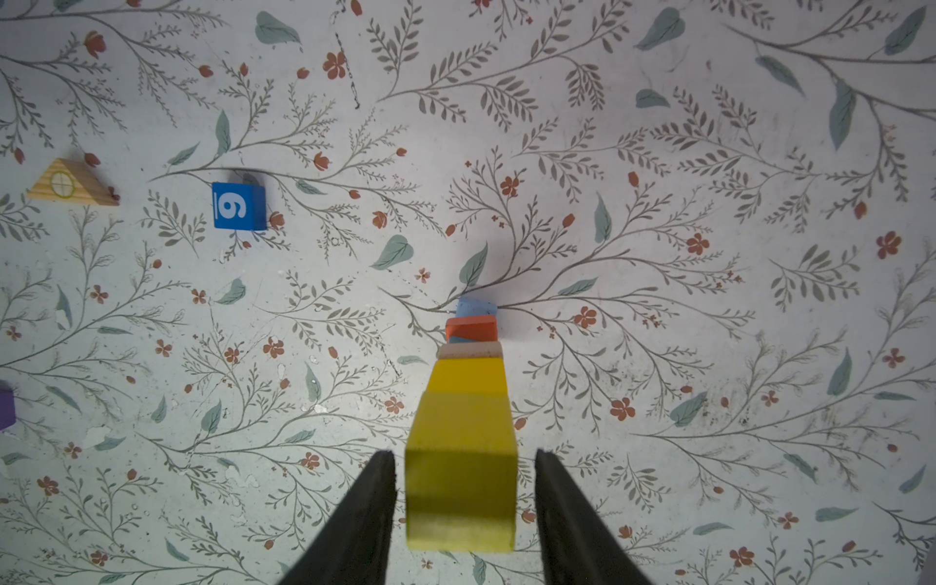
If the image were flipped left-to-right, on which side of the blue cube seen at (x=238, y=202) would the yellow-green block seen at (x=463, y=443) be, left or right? Left.
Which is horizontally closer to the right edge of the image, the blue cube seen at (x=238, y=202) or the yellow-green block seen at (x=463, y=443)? The yellow-green block.
